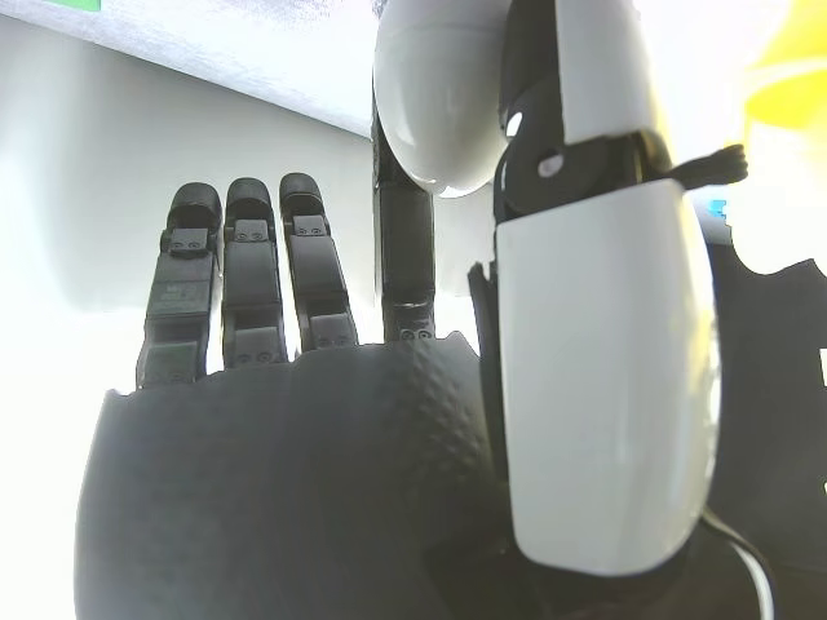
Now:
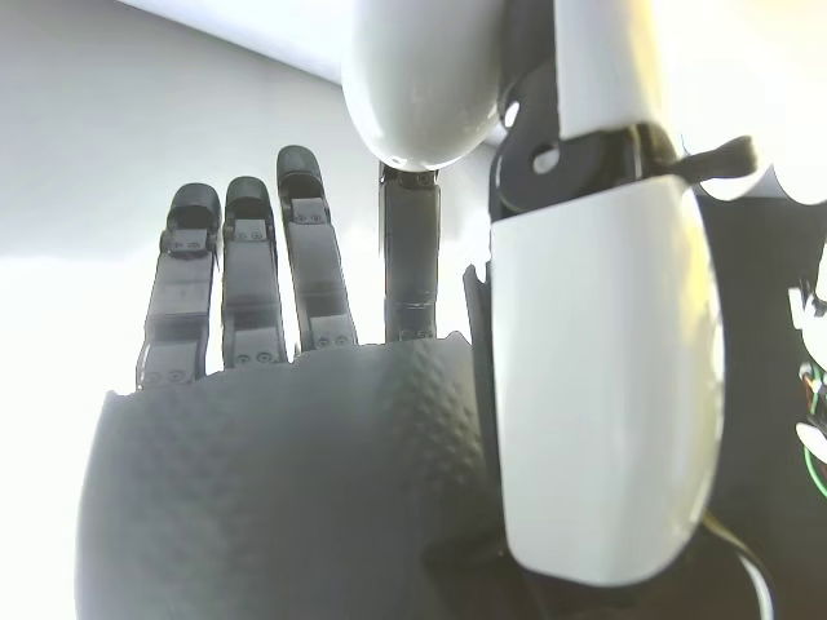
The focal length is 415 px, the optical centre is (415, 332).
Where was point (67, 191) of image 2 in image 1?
[154, 253]
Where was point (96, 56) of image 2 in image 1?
[187, 135]
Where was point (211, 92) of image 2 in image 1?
[282, 166]
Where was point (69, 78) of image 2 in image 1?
[163, 154]
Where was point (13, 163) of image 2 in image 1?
[111, 228]
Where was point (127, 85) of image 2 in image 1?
[211, 161]
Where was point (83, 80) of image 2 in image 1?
[175, 157]
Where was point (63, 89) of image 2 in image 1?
[158, 165]
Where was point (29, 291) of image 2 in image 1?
[113, 340]
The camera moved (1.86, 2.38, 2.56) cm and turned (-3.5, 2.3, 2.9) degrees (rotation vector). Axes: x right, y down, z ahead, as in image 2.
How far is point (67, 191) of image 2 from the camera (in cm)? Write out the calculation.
Match in image 1: (154, 253)
Lens distortion: too large to triangulate
Estimated depth ~ 23.2 cm
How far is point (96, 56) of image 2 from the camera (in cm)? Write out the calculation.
Match in image 1: (187, 135)
Lens distortion: too large to triangulate
Estimated depth ~ 22.8 cm
